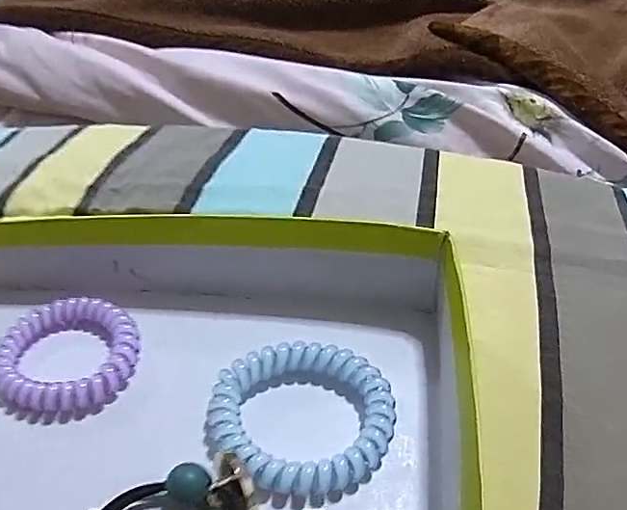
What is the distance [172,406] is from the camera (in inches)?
6.89

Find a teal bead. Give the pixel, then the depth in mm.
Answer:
(188,486), 142 mm

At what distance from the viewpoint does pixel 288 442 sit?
0.17 meters

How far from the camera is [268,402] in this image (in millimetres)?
177

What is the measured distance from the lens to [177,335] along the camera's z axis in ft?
0.65

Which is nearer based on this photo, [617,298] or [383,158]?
[617,298]

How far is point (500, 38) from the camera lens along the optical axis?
49.3 cm

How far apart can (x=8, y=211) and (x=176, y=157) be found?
89 mm

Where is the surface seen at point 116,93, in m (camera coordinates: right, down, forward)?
(-0.173, -0.154, 0.512)

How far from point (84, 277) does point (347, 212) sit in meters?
0.11

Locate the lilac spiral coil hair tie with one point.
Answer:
[66, 360]

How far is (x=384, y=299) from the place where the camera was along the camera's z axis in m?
0.20

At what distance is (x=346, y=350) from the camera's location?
7.22 inches

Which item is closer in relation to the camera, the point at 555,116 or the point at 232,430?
the point at 232,430

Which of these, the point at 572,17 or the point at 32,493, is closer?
the point at 32,493

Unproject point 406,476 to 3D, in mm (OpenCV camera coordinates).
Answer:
(28, 61, 158)

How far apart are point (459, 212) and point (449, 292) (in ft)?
0.28

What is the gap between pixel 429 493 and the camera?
15.4 centimetres

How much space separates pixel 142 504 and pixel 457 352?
99mm
